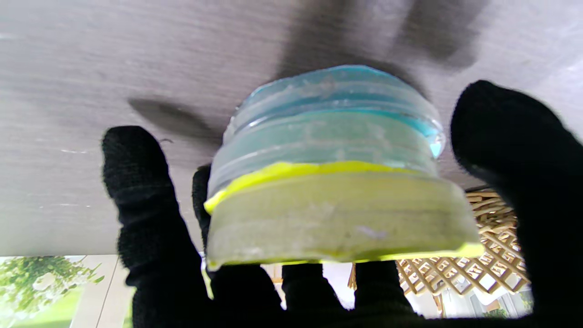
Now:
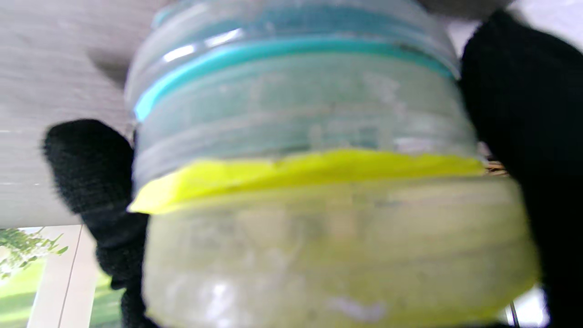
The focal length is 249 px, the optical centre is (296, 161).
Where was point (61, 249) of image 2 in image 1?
[98, 278]
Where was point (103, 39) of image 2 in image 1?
[155, 73]
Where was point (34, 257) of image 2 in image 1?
[74, 284]
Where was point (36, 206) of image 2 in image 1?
[84, 231]
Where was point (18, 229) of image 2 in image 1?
[64, 257]
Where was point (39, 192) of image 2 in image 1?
[89, 214]
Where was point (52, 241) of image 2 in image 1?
[91, 270]
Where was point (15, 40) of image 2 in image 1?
[95, 75]
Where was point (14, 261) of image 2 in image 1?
[56, 288]
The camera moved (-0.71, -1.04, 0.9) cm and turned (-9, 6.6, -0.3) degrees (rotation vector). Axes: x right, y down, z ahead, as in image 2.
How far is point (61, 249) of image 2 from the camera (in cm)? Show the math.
Same point in image 1: (98, 278)
Lens distortion: small
Corrected for the turn = (98, 278) rotated by (9, -6.6, 0.3) degrees = (61, 241)
Disparity in y = 241 - 249 = -8 px, too small to triangulate
Depth by eye ≈ 46.8 cm
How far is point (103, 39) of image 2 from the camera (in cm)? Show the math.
Same point in image 1: (155, 73)
Lens distortion: small
Corrected for the turn = (155, 73) rotated by (9, -6.6, 0.3) degrees = (102, 15)
Disparity in y = 15 - 39 = -24 px
Pixels from centre = 15 - 161 = -146 px
Depth = (focal length × move down - pixels from centre × move ahead) / disparity = (249 × (-1.04) - (-146) × 0.9) / (-24) = (-258.96 - (-131.4)) / (-24) = -127.56 / (-24) = 5.3 cm
